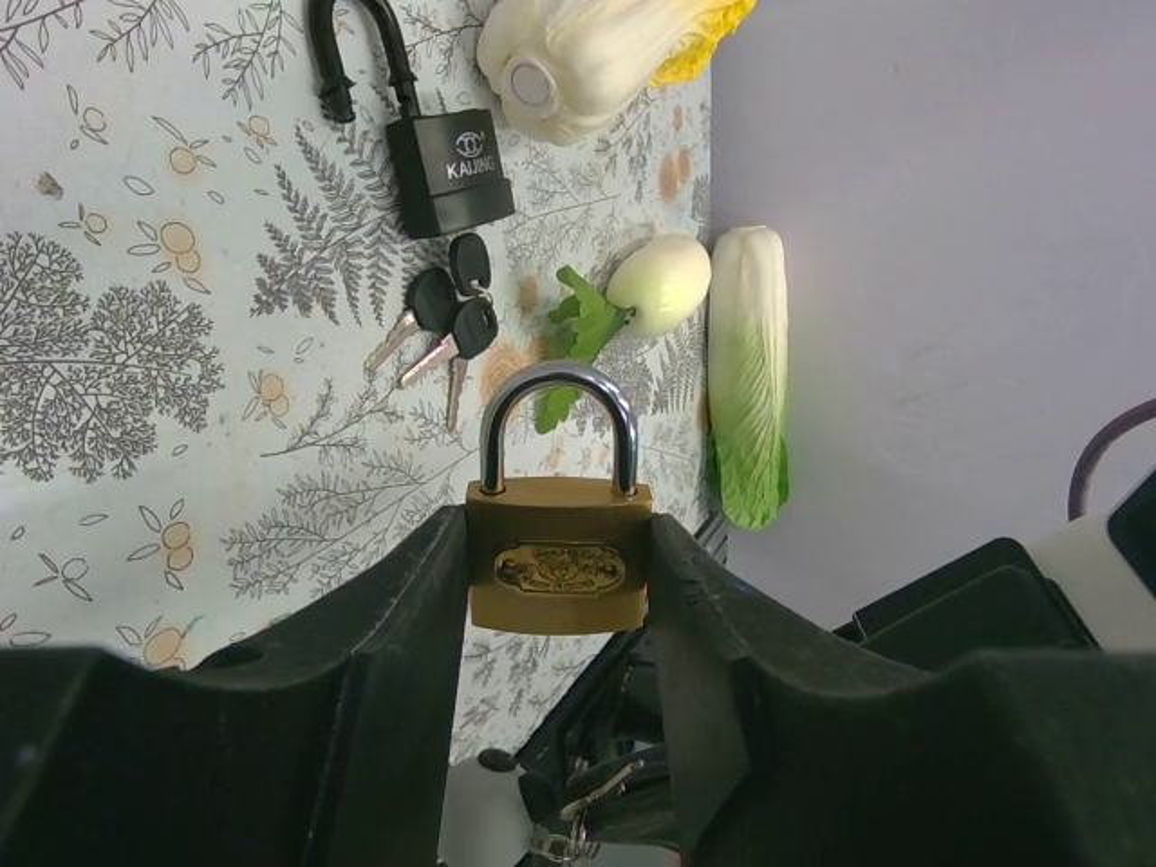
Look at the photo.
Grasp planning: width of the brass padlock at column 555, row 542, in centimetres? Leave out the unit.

3.6

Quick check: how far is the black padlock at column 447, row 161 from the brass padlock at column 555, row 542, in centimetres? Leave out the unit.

21.5

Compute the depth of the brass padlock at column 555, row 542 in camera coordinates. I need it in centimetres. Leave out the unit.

13.5

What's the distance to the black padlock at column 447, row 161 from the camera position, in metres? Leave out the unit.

0.295

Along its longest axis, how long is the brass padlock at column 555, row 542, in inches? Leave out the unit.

2.0

